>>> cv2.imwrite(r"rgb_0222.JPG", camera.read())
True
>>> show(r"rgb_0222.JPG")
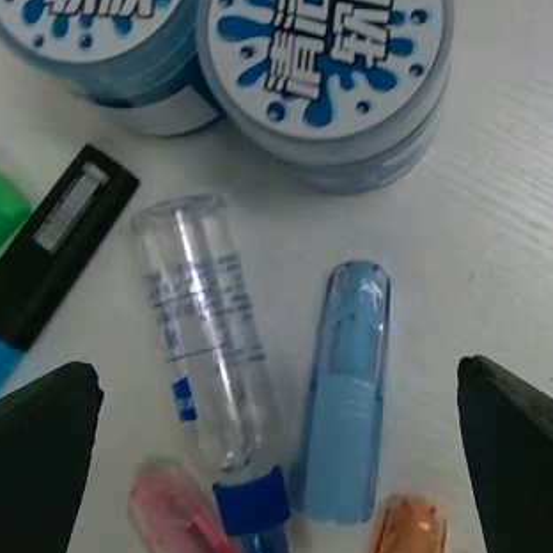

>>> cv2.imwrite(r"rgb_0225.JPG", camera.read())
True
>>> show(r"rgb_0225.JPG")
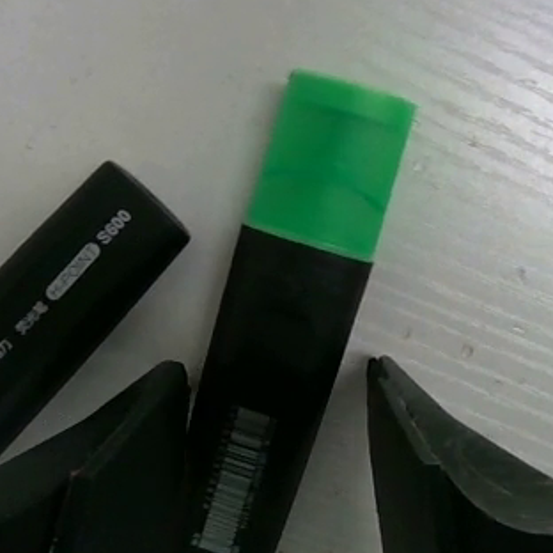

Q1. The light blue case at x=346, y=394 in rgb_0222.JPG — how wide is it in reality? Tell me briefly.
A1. Best guess: 2.5 centimetres.

